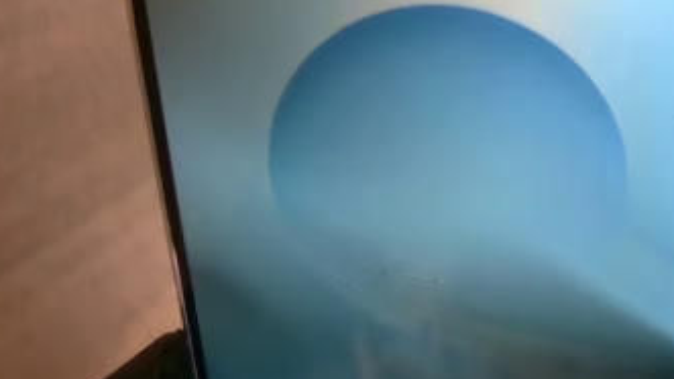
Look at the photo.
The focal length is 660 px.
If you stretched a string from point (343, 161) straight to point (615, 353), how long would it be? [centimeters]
3.9 centimetres

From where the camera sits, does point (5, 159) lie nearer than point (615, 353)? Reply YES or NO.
NO

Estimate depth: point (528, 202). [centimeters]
6.8 centimetres

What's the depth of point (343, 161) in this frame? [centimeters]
7.1 centimetres

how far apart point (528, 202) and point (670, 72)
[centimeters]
2.0 centimetres

